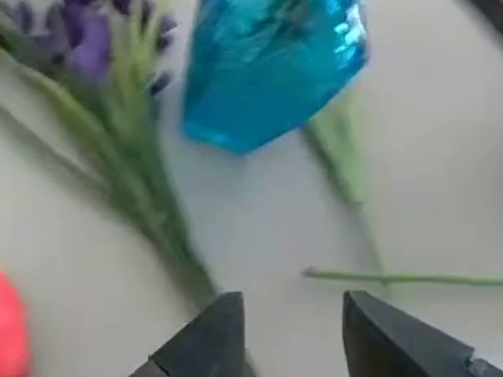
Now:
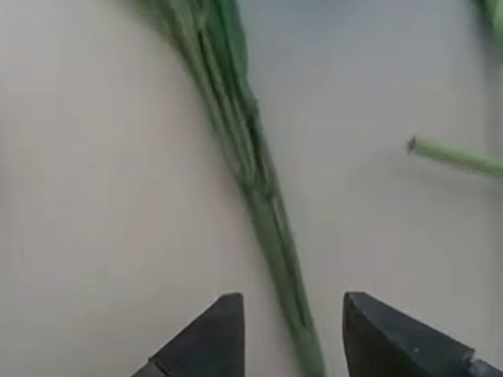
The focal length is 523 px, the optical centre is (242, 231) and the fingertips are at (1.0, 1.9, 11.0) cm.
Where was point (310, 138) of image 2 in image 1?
[243, 281]
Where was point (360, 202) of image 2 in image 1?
[282, 316]
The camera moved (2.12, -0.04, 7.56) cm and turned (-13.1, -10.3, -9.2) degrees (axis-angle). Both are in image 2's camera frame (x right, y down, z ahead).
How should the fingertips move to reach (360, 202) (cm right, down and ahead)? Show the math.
In image 1: (282, 316)
Lens distortion: small, but the point shifts too little to triangulate reliably
Estimated depth ≈ 16.5 cm
Right of the camera = (x − centre x) × depth / focal length = (360 − 242) × 16.5 / 523 = 3.7 cm
Down from the camera = (y − centre y) × depth / focal length = (202 − 231) × 16.5 / 523 = -0.9 cm
Offset = (right, down, depth) − fingertips = (3.7, -0.9, 16.5) − (1.0, 1.9, 11.0) = (2.7, -2.8, 5.5) cm
Between the fingers? no
